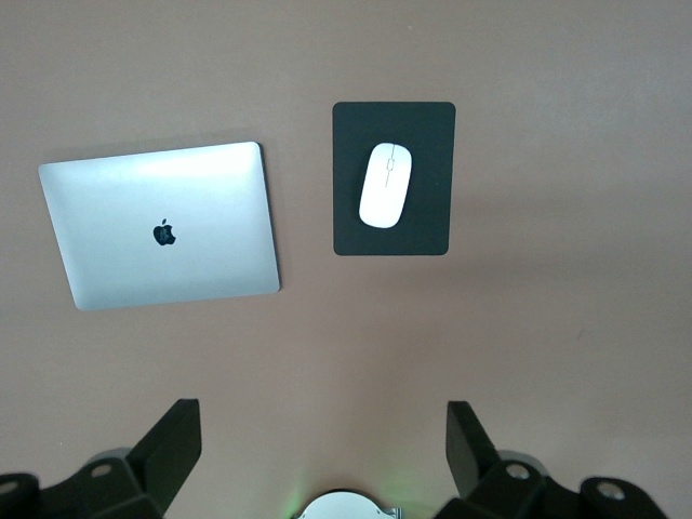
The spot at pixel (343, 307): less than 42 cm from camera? no
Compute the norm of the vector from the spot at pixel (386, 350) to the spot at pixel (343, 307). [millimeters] 96 mm
